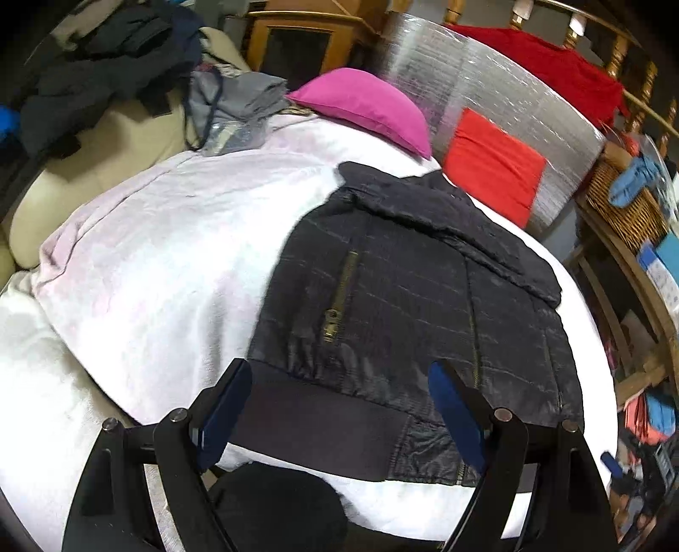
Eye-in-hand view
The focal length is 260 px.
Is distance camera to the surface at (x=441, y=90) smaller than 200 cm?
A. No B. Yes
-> B.
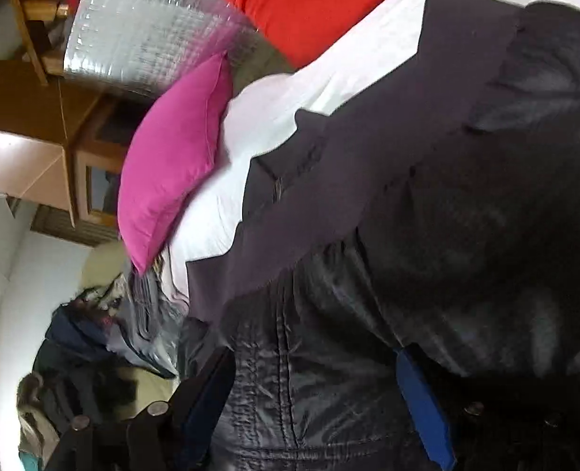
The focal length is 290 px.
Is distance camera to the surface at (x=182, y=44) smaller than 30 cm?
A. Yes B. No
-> B.
